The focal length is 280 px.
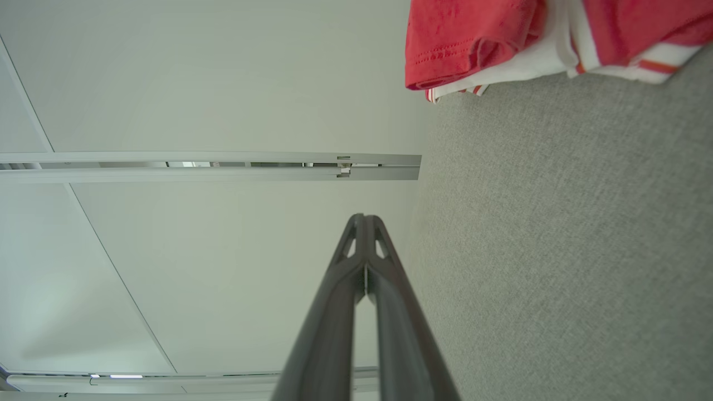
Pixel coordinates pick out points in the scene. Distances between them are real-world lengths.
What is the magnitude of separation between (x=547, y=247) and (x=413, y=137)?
1.222 feet

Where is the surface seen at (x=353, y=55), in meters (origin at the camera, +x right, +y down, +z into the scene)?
(-0.004, -0.223, 0.419)

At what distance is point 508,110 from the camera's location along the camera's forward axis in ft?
0.64

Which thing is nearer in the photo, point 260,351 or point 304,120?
point 304,120

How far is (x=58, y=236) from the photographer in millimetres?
550

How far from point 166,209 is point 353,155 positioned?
366 mm

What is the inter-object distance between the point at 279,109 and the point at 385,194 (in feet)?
0.80

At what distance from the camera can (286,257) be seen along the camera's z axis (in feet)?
1.92

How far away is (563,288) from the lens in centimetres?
15.3

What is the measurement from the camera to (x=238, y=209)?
523 millimetres

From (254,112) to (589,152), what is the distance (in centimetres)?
43.5

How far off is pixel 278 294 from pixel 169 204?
29.8cm

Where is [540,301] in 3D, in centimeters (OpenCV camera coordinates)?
(11.5, 6.3, 17.0)

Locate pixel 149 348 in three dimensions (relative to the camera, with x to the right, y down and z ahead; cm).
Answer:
(-53.3, 38.0, 68.9)

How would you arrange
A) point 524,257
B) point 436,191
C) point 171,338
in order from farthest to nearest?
point 171,338
point 436,191
point 524,257

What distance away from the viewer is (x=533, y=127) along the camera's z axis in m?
0.17

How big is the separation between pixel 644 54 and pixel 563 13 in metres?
0.04

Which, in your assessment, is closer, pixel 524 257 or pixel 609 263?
pixel 609 263

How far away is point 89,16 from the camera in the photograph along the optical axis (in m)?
0.36

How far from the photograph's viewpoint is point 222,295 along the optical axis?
62.0 centimetres

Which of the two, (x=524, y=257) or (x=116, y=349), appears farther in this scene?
(x=116, y=349)

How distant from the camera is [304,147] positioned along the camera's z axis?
0.48 metres

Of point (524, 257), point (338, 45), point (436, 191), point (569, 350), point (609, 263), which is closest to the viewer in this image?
point (609, 263)
